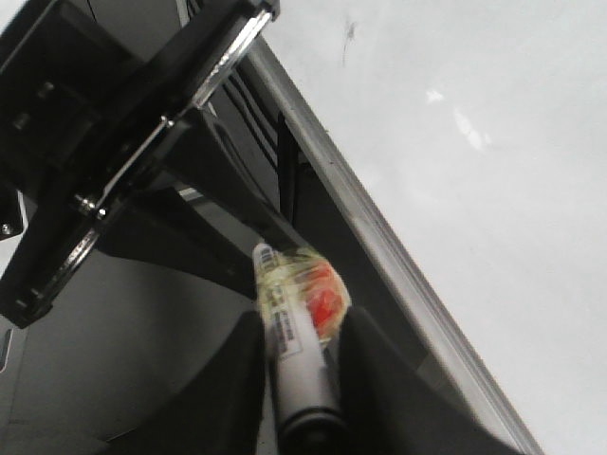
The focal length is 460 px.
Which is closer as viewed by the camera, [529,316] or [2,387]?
[529,316]

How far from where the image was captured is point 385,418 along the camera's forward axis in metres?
0.076

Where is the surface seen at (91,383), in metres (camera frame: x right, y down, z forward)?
(-0.416, 0.320, 0.903)

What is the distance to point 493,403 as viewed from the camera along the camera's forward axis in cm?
22.1

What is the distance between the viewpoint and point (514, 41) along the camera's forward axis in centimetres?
24.3

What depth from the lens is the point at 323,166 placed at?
12.40 inches

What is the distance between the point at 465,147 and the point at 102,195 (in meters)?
0.184

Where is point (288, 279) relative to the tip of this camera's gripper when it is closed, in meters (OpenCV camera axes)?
(-0.006, -0.012, 0.029)

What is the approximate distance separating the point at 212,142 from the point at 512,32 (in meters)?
0.177

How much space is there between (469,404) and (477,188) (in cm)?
10.8

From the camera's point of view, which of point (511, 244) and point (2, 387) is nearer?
point (511, 244)

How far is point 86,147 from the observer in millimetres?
153

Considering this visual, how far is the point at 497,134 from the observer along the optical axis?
24.3 centimetres

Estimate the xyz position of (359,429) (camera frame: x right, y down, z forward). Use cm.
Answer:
(1.0, 4.0, 8.7)

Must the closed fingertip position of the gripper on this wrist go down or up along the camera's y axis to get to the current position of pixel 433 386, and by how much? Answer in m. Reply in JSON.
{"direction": "down", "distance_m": 0.062}

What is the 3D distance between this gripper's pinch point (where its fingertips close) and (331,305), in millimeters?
27

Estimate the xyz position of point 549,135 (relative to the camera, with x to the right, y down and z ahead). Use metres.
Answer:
(0.117, -0.040, 0.226)

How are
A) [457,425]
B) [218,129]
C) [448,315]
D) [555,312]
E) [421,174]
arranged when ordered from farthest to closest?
[421,174]
[448,315]
[555,312]
[218,129]
[457,425]

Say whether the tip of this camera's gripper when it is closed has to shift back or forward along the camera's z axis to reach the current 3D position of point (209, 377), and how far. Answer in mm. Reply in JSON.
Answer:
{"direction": "back", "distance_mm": 34}

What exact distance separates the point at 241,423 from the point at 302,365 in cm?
1.9

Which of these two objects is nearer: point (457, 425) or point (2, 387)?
point (457, 425)

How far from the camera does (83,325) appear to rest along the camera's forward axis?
91.5 cm

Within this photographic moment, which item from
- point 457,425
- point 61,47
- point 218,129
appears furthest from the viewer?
point 218,129

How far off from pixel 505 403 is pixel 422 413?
0.176 m

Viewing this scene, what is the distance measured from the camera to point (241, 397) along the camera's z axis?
0.088m

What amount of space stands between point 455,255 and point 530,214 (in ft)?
0.139

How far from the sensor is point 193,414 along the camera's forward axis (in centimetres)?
7.0
